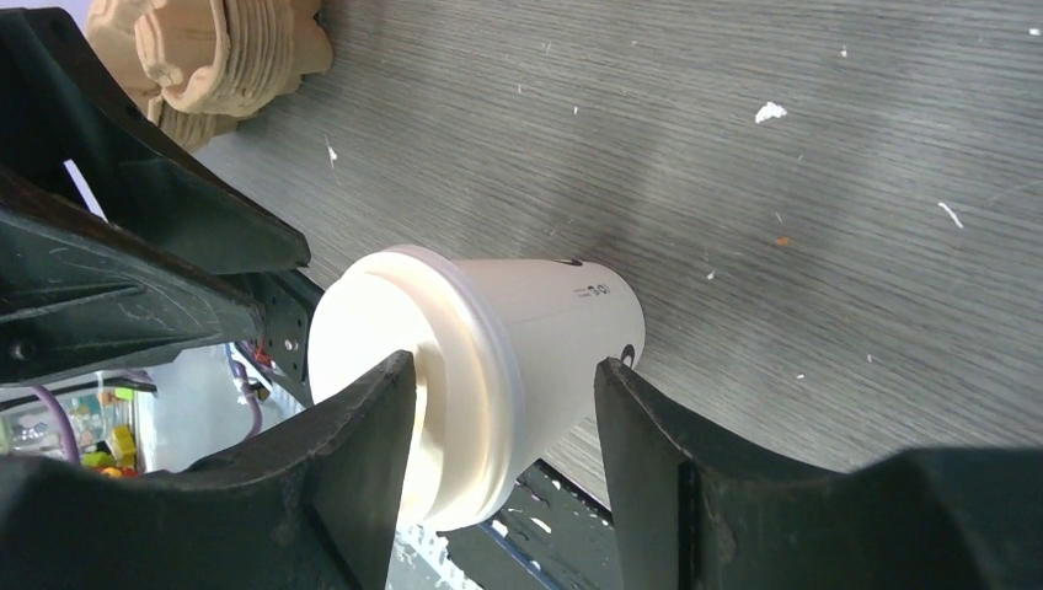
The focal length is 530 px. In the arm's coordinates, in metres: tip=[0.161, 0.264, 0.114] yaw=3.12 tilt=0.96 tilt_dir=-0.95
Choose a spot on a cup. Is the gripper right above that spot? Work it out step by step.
Cup: pixel (508, 326)
Going straight down, the gripper lands at: (504, 366)
Offset right in the picture ~ -0.004 m
Offset up in the picture ~ 0.010 m
Picture right, in the arm's axes = (cos(yaw), sin(yaw)) = (cos(3.12), sin(3.12)) = (-1.000, 0.022)
Picture up, in the arm's axes = (-sin(yaw), cos(yaw)) = (-0.022, -1.000)
Move = offset right * picture right + offset up * picture up = -0.004 * (-1.000, 0.022) + 0.010 * (-0.022, -1.000) = (0.004, -0.010) m
New position = tip + move = (0.161, 0.264) + (0.004, -0.010) = (0.165, 0.254) m
Distance to move = sqrt(0.004**2 + (-0.010)**2) = 0.011 m
Lined up (within 0.02 m)? 0.011 < 0.02, so yes
